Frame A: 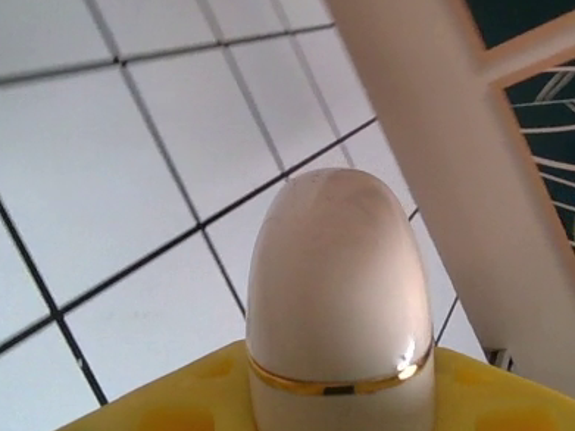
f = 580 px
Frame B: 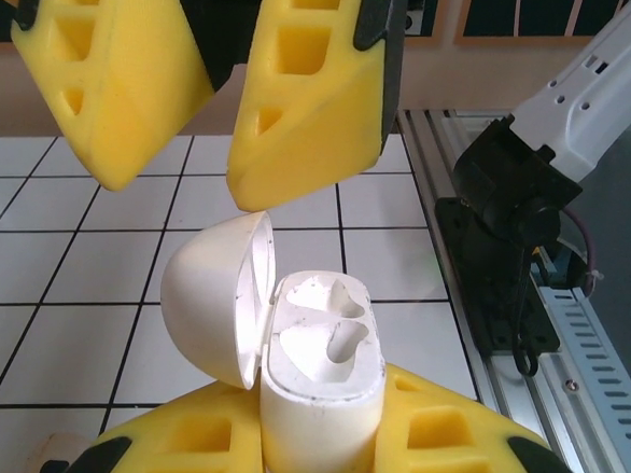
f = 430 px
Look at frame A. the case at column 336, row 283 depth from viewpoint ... 63 mm
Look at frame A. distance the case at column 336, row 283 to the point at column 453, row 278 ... 628 mm
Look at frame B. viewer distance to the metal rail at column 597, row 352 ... 378 mm
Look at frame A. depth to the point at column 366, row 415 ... 63 mm
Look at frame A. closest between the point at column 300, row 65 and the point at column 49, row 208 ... the point at column 49, row 208
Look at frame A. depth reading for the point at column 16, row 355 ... 232 mm
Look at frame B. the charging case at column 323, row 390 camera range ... 63 mm
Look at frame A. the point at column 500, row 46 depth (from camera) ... 557 mm
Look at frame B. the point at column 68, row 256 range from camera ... 448 mm
